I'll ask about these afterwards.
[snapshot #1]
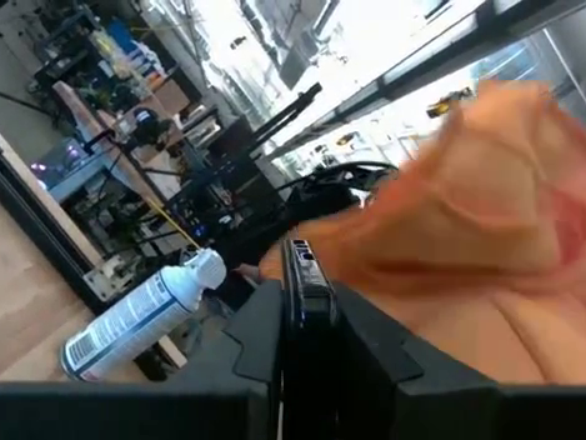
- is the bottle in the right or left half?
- left
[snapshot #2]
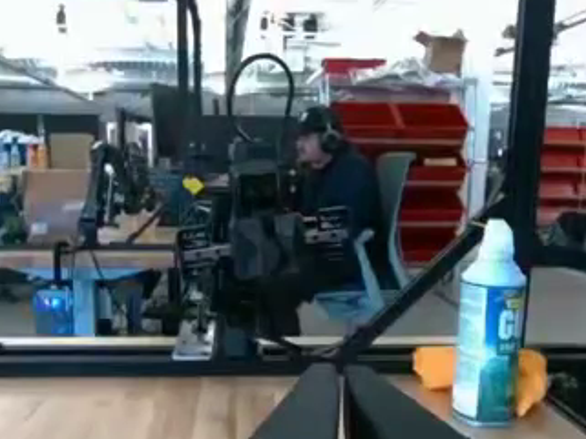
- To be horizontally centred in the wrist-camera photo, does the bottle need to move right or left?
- left
